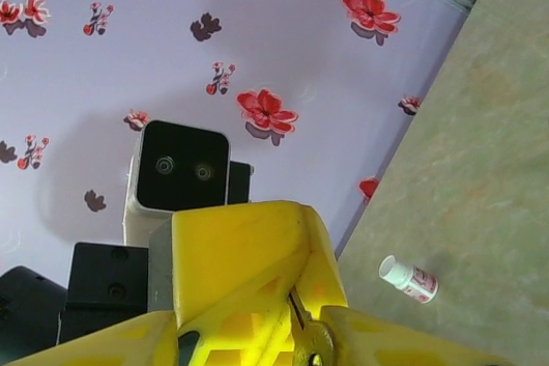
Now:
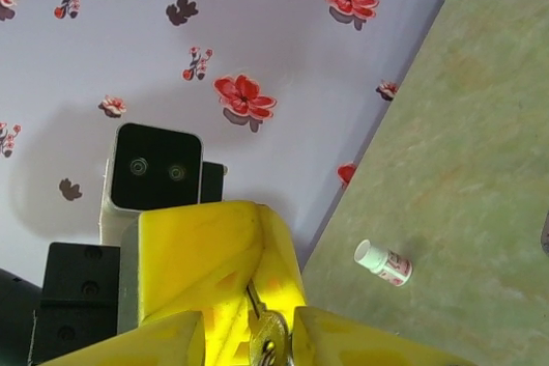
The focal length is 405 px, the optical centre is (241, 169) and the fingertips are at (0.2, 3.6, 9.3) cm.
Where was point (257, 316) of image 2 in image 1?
[301, 326]
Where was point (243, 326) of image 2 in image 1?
[285, 335]
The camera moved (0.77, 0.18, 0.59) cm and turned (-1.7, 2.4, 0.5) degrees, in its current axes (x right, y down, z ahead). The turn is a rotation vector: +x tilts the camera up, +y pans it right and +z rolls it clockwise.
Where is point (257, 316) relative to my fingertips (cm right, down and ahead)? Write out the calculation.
In image 1: (301, 326)
Lens distortion: small
With the camera's turn undone = (301, 326) rotated by (1.7, -2.4, -0.5) degrees = (284, 311)
Shift in x = 284 - 257 = 27 px
Pixels from centre = 284 - 241 = 43 px
Depth = (focal length * move right - pixels from centre * move ahead) / shift = (405 * 0.77 - 43 * 0.59) / 27 = (311.85 - 25.37) / 27 = 286.48 / 27 = 10.6 cm
Right of the camera = (x - centre x) * depth / focal length = (257 - 241) * 10.6 / 405 = 0.4 cm
Down from the camera = (y - centre y) * depth / focal length = (316 - 169) * 10.6 / 405 = 3.8 cm
From the fingertips = (right, down, depth) - fingertips = (0.4, 3.8, 10.6) - (0.2, 3.6, 9.3) = (0.2, 0.2, 1.3) cm
Is that point where the fingertips would close? maybe
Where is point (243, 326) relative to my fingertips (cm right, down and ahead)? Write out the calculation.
In image 1: (285, 335)
Lens distortion: small
With the camera's turn undone = (285, 335) rotated by (1.7, -2.4, -0.5) degrees = (269, 320)
Shift in x = 269 - 243 = 26 px
Pixels from centre = 269 - 241 = 28 px
Depth = (focal length * move right - pixels from centre * move ahead) / shift = (405 * 0.77 - 28 * 0.59) / 26 = (311.85 - 16.52) / 26 = 295.33 / 26 = 11.4 cm
Right of the camera = (x - centre x) * depth / focal length = (243 - 241) * 11.4 / 405 = 0.1 cm
Down from the camera = (y - centre y) * depth / focal length = (326 - 169) * 11.4 / 405 = 4.4 cm
From the fingertips = (right, down, depth) - fingertips = (0.1, 4.4, 11.4) - (0.2, 3.6, 9.3) = (-0.1, 0.8, 2.1) cm
Is that point where the fingertips would close? no
